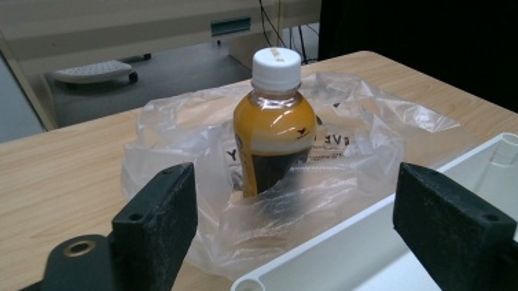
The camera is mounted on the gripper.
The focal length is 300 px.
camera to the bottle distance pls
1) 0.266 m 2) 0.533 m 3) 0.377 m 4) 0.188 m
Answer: 4
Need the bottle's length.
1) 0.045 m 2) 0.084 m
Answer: 2
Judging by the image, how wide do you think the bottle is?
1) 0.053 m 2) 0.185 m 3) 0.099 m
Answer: 1
